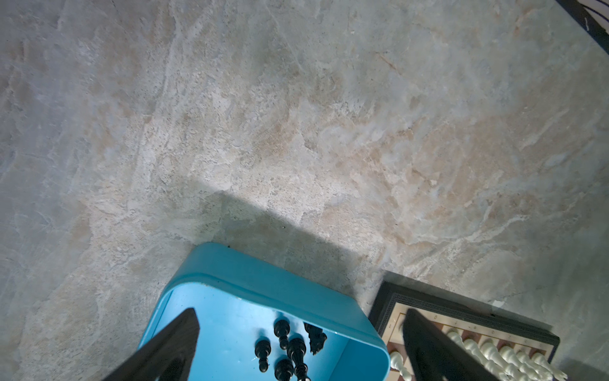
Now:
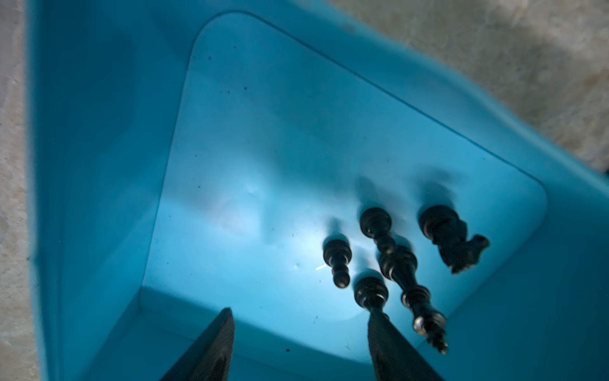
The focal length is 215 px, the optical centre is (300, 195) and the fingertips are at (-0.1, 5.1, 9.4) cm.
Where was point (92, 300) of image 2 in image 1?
out of view
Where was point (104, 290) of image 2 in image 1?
out of view
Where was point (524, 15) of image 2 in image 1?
[329, 239]
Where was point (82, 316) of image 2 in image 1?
out of view
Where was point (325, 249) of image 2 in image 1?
[256, 347]
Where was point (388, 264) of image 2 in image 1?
[290, 351]
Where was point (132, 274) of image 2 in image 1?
out of view
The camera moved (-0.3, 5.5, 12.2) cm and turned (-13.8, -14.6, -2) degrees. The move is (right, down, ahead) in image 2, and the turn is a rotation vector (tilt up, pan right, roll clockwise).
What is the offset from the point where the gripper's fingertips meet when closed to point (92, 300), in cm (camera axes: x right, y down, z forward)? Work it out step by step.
In image 1: out of view, so can't triangulate
Depth ≈ 8.9 cm
Right of the camera ≈ -8.7 cm
Down from the camera ≈ 4.0 cm
Offset = (right, down, depth) - fingertips = (-8.7, 4.0, 8.9) - (-0.1, 5.1, 9.4) = (-8.6, -1.1, -0.5) cm
Between the fingers? no
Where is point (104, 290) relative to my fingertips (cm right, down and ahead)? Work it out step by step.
In image 1: out of view, so can't triangulate
Depth ≈ 9.5 cm
Right of the camera ≈ -8.7 cm
Down from the camera ≈ 3.9 cm
Offset = (right, down, depth) - fingertips = (-8.7, 3.9, 9.5) - (-0.1, 5.1, 9.4) = (-8.6, -1.2, 0.1) cm
Between the fingers? no
